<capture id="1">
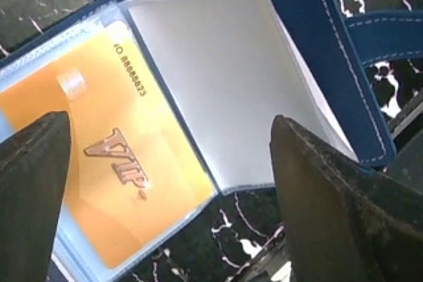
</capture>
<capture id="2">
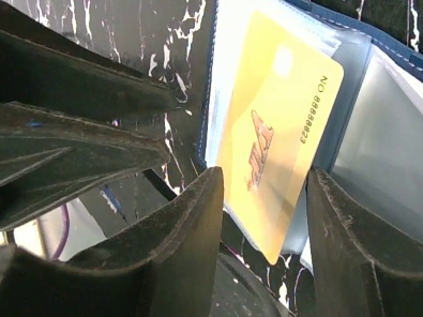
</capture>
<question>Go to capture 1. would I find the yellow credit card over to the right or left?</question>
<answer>left</answer>
